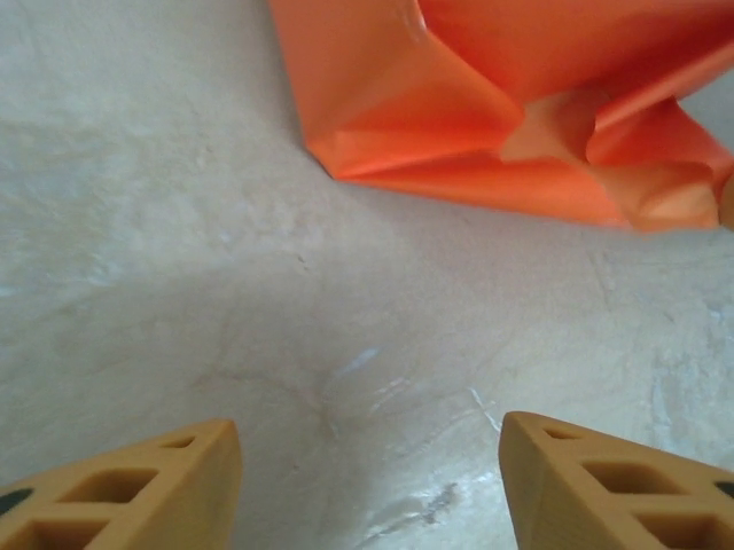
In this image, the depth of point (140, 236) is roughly 0.112 m.
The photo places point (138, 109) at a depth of 0.117 m.
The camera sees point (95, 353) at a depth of 0.104 m.
